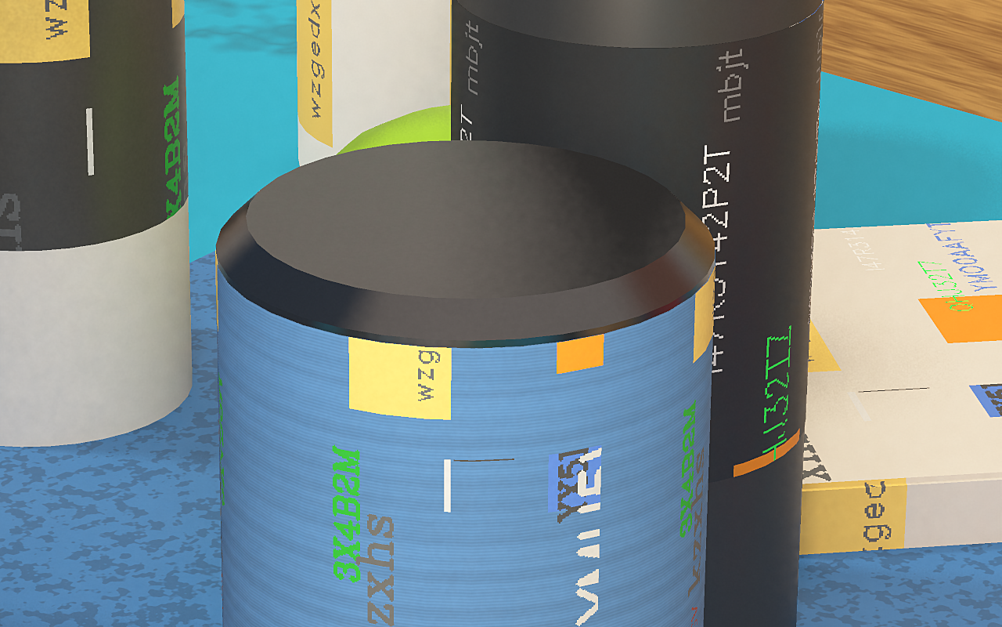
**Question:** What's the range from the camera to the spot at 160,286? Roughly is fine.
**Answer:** I'd estimate 0.73 meters.

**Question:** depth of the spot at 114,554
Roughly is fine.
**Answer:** Looks like 0.69 meters.

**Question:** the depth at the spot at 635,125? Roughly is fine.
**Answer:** Roughly 0.60 meters.

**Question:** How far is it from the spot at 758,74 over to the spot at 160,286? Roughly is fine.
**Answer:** About 0.17 meters, straight-line.

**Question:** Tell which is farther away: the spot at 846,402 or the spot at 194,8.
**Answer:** The spot at 194,8 is the more distant one.

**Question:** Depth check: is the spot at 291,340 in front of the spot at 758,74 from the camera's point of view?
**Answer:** yes

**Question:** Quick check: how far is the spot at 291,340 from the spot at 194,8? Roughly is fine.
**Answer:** The distance is about 0.50 meters.

